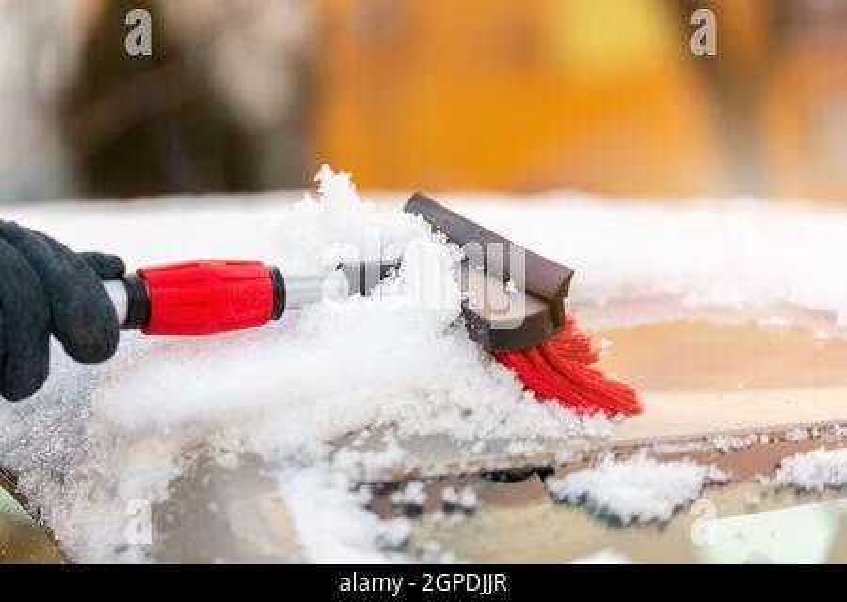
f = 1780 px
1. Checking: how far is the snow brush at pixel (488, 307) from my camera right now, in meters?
The snow brush at pixel (488, 307) is at a depth of 1.094 m.
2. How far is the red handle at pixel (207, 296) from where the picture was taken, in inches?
In camera coordinates, the red handle at pixel (207, 296) has a depth of 42.4 in.
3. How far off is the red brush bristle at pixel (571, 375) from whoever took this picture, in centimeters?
Looking through the camera, the red brush bristle at pixel (571, 375) is about 109.5 cm away.
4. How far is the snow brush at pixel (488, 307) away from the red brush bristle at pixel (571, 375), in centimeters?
The red brush bristle at pixel (571, 375) lies at a distance from the snow brush at pixel (488, 307) of about 6.6 cm.
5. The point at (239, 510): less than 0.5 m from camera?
Nope
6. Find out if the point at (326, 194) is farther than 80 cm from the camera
Yep
